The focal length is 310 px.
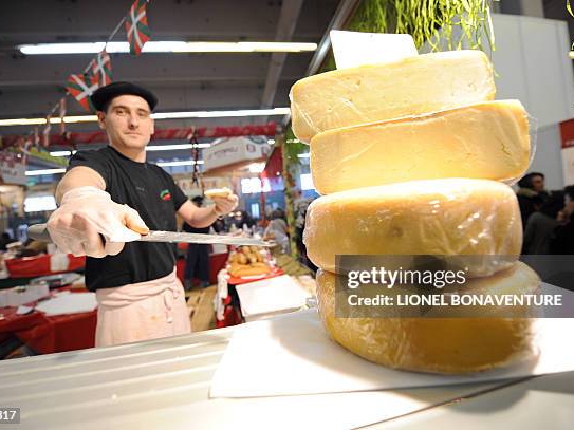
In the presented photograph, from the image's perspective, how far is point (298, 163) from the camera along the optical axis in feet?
8.60

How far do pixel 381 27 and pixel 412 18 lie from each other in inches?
8.4

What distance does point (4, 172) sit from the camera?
291 inches

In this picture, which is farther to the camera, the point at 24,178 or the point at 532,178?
the point at 24,178

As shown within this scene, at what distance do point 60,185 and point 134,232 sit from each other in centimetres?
64

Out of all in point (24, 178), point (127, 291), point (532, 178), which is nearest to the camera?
point (127, 291)

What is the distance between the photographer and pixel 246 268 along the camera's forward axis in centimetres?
334

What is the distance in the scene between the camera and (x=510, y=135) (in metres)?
0.60

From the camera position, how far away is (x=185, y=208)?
83.8 inches

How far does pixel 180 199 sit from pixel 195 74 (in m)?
6.99

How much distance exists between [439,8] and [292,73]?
326 inches

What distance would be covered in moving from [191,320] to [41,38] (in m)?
6.58

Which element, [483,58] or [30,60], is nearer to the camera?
[483,58]

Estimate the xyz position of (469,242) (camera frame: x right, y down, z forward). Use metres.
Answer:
(0.31, 0.05, 0.53)

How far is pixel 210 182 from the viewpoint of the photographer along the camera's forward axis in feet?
29.4

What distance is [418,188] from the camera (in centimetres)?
56

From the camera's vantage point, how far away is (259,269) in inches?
127

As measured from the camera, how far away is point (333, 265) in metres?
0.69

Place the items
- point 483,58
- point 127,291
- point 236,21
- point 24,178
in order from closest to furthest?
point 483,58 → point 127,291 → point 236,21 → point 24,178

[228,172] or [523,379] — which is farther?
[228,172]

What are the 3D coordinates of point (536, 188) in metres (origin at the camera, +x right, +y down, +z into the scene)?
(2.69, -0.29, 3.41)

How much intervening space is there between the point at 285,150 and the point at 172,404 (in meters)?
3.64

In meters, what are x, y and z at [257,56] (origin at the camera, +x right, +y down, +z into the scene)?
(-0.80, -4.20, 8.11)
